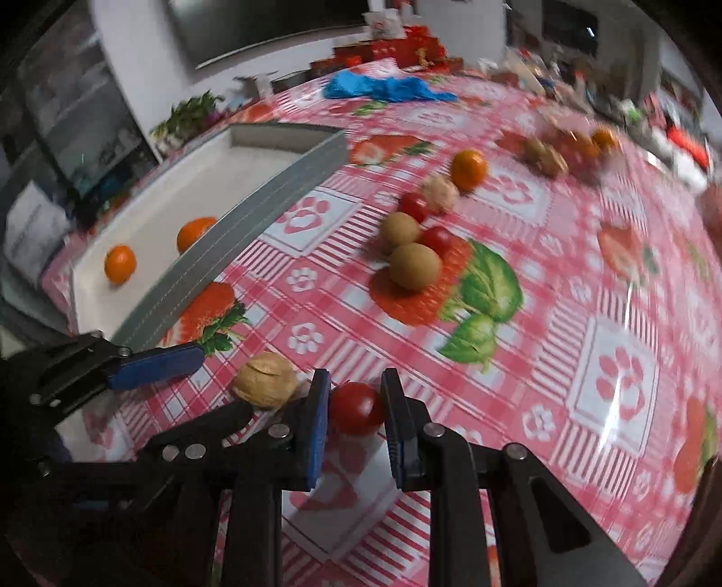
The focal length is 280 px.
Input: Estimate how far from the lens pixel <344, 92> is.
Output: 0.374 m
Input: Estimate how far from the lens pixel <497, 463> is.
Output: 0.066 m
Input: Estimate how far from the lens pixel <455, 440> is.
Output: 0.072 m
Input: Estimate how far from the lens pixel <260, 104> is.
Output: 0.330 m
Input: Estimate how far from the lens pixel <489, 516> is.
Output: 0.088 m
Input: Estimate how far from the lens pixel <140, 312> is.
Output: 0.139 m
